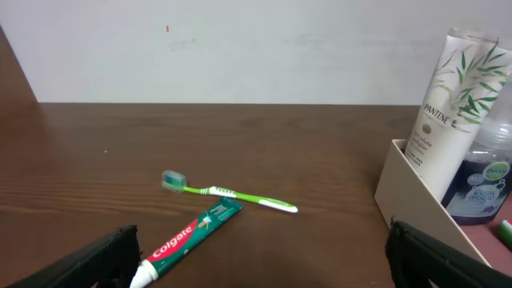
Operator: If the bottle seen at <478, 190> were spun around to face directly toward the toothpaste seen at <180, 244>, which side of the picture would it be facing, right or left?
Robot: left
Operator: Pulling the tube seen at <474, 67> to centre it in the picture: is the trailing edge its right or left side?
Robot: right
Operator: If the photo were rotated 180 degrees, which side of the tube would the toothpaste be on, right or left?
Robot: right
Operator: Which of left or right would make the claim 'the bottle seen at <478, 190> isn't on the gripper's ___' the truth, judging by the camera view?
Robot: left
